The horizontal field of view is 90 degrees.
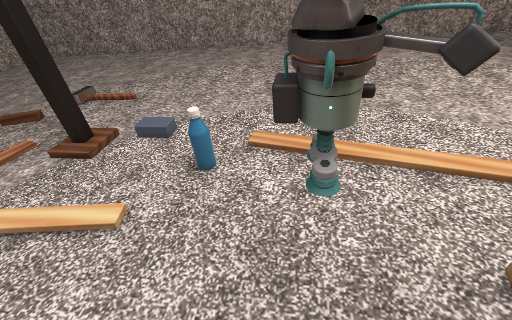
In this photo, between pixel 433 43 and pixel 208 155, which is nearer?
pixel 433 43

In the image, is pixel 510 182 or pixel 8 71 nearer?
pixel 510 182

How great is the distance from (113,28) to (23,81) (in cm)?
81.2

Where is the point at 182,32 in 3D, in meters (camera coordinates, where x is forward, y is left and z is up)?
(2.165, 0.615, 1.066)

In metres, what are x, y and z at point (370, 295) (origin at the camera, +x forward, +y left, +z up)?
(0.476, -0.210, -0.249)

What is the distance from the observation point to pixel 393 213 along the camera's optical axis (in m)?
0.620

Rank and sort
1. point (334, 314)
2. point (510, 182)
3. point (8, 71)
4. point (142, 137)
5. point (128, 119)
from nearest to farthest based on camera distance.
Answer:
point (334, 314) → point (510, 182) → point (142, 137) → point (128, 119) → point (8, 71)

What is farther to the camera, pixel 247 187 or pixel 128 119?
pixel 128 119

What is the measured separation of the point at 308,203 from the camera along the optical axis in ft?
2.204

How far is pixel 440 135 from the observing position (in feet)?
2.821

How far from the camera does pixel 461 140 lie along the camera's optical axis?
82.7 cm

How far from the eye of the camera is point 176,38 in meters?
2.203

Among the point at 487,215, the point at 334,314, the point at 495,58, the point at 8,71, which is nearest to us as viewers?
the point at 334,314

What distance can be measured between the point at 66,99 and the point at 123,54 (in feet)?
5.484

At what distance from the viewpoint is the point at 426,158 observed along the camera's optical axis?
2.411ft

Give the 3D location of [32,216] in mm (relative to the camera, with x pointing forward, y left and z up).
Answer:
(684, 590, -149)

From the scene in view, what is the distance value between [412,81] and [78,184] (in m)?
1.451

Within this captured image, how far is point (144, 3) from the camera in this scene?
2.081 m

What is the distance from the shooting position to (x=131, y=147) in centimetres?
98.7

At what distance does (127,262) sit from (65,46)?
2.705 metres

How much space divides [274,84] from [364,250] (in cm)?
47.5

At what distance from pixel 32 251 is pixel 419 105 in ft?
4.407

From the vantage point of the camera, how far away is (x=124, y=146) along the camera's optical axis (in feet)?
3.274
